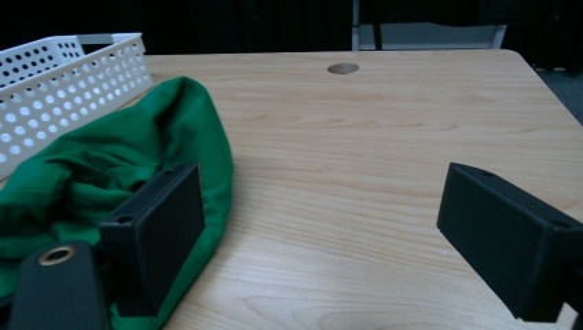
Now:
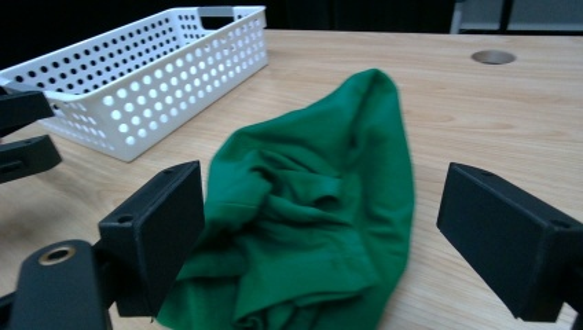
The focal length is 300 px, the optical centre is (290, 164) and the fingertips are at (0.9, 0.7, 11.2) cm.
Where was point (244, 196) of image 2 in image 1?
[37, 182]
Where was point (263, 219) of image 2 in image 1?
[79, 207]
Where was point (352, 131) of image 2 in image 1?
[165, 127]
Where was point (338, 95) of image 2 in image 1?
[146, 99]
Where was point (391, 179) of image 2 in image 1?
[206, 164]
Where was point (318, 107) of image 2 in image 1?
[128, 110]
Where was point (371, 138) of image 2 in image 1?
[185, 132]
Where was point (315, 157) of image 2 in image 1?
[134, 152]
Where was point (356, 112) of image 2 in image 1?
[163, 111]
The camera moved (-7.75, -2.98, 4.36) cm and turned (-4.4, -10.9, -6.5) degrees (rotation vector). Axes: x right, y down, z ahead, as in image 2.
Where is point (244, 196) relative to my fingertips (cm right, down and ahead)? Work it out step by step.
In image 1: (37, 182)
Lens distortion: small
With the camera's turn undone = (37, 182) rotated by (4.4, 10.9, 6.5) degrees = (123, 136)
Disparity in x = 123 - 244 = -121 px
Pixels from centre = 123 - 290 = -167 px
Depth = (focal length * move right - pixels from centre * move ahead) / disparity = (300 * (-7.75) - (-167) * 4.36) / (-121) = (-2325 - (-728.12)) / (-121) = -1596.88 / (-121) = 13.2 cm
Right of the camera = (x - centre x) * depth / focal length = (244 - 290) * 13.2 / 300 = -2.0 cm
Down from the camera = (y - centre y) * depth / focal length = (196 - 164) * 13.2 / 300 = 1.4 cm
From the fingertips = (right, down, depth) - fingertips = (-2.0, 1.4, 13.2) - (0.9, 0.7, 11.2) = (-2.9, 0.7, 2.0) cm
Between the fingers? no
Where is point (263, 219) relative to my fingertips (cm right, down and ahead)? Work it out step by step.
In image 1: (79, 207)
Lens distortion: small
With the camera's turn undone = (79, 207) rotated by (4.4, 10.9, 6.5) degrees = (154, 162)
Disparity in x = 154 - 263 = -109 px
Pixels from centre = 154 - 290 = -136 px
Depth = (focal length * move right - pixels from centre * move ahead) / disparity = (300 * (-7.75) - (-136) * 4.36) / (-109) = (-2325 - (-592.96)) / (-109) = -1732.04 / (-109) = 15.9 cm
Right of the camera = (x - centre x) * depth / focal length = (263 - 290) * 15.9 / 300 = -1.4 cm
Down from the camera = (y - centre y) * depth / focal length = (219 - 164) * 15.9 / 300 = 2.9 cm
From the fingertips = (right, down, depth) - fingertips = (-1.4, 2.9, 15.9) - (0.9, 0.7, 11.2) = (-2.3, 2.2, 4.7) cm
Between the fingers? no
